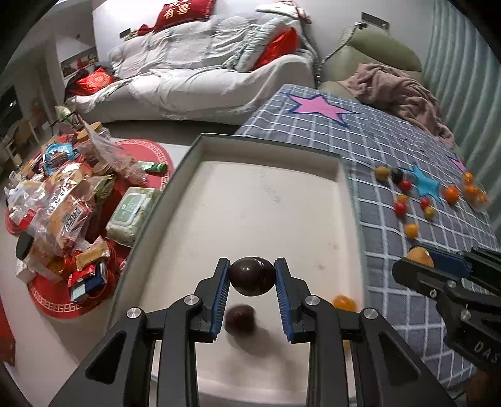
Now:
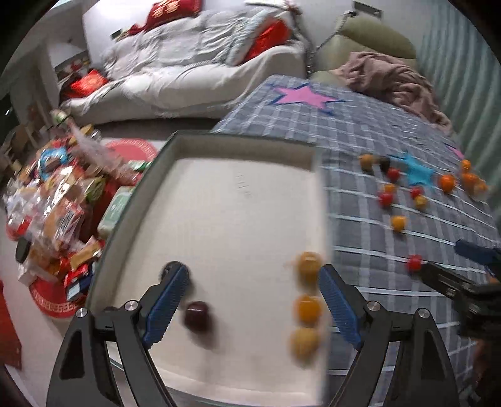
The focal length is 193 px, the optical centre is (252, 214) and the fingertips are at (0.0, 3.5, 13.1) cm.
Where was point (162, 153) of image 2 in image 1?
[189, 155]
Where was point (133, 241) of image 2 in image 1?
[161, 240]
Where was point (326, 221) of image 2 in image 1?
[357, 228]
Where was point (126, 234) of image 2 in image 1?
[155, 233]
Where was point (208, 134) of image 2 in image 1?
[234, 139]
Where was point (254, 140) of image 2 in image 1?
[281, 147]
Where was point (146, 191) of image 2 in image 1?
[173, 191]
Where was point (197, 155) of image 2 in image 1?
[221, 159]
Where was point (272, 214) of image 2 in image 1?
[302, 219]
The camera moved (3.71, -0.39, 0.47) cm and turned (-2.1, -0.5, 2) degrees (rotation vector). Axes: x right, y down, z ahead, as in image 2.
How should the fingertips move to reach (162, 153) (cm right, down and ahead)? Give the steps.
Match in image 1: (189, 155)
Lens distortion: too large to triangulate
Depth: about 23.1 cm
Right of the camera: about -12.1 cm
Down from the camera: about -8.2 cm
From the fingertips = (right, down, depth) - fingertips = (-12.1, -8.2, 23.1) - (0.0, 3.5, 13.1) = (-12.1, -11.7, 10.0) cm
Would the fingertips close on that exact spot? no
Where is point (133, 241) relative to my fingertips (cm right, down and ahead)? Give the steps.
Match in image 1: (161, 240)
Lens distortion: too large to triangulate
Depth: about 18.6 cm
Right of the camera: about -13.4 cm
Down from the camera: about 3.0 cm
From the fingertips = (right, down, depth) - fingertips = (-13.4, 3.0, 18.6) - (0.0, 3.5, 13.1) = (-13.4, -0.5, 5.5) cm
Would the fingertips close on that exact spot? no
